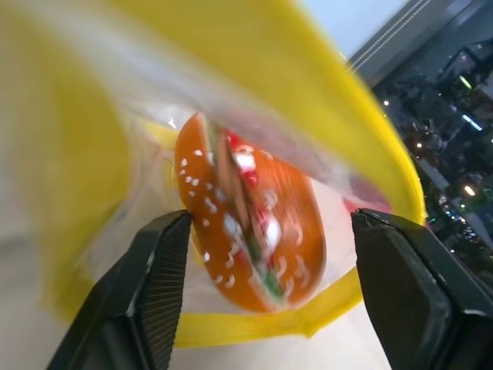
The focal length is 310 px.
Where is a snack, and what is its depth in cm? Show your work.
Position in the image: (264, 257)
Endpoints: (225, 131), (285, 308)
Span in pixels = √((285 − 225)² + (308 − 131)²) = 187 px
Physical span ≈ 6.1 cm
Distance = focal length × physical span / span in pixels = 310 × 6.1 / 187 = 10.1 cm
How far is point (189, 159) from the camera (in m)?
0.105
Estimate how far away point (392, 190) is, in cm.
9.5
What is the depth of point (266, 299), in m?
0.098
